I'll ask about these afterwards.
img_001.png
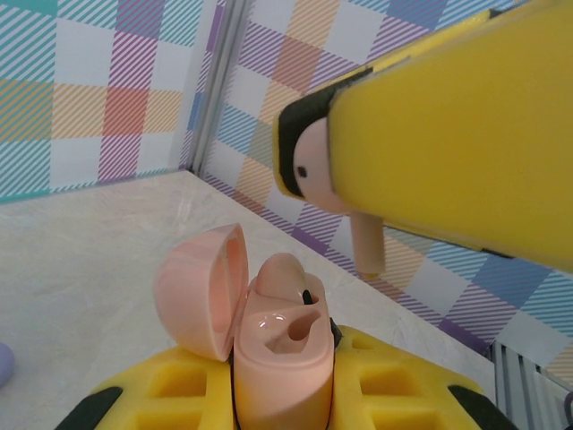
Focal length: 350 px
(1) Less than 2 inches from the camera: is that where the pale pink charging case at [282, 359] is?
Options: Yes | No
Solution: No
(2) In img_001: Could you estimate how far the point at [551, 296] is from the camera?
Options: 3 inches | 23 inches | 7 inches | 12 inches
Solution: 23 inches
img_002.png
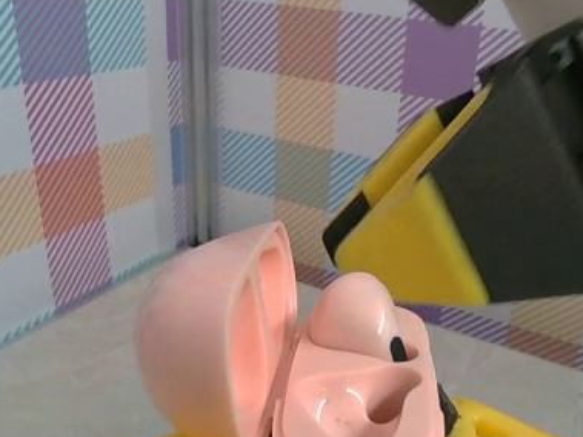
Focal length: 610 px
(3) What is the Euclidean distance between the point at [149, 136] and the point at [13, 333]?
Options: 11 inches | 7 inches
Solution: 11 inches
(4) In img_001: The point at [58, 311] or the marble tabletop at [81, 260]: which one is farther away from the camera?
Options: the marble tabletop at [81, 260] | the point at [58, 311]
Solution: the marble tabletop at [81, 260]
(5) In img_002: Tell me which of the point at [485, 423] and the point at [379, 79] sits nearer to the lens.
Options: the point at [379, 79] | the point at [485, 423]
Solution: the point at [485, 423]
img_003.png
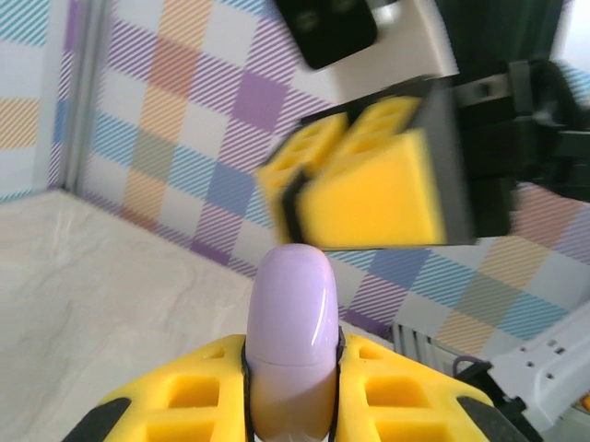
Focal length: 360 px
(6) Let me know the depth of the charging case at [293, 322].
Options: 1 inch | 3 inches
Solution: 3 inches
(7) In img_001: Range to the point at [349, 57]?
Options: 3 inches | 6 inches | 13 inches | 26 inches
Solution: 26 inches
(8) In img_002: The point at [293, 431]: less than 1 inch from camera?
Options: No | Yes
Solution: No
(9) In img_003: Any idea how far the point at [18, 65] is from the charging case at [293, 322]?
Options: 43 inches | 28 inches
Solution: 28 inches
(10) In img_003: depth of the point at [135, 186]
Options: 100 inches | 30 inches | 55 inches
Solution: 30 inches
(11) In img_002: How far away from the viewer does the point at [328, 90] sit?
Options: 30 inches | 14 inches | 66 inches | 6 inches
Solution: 30 inches
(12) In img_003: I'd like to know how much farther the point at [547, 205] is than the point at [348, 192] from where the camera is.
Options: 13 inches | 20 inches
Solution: 20 inches
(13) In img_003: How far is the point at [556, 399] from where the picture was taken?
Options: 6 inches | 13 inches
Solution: 13 inches
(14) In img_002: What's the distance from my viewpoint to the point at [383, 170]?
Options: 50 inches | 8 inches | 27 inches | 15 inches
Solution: 8 inches
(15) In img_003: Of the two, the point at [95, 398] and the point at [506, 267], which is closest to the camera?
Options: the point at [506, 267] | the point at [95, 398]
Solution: the point at [95, 398]
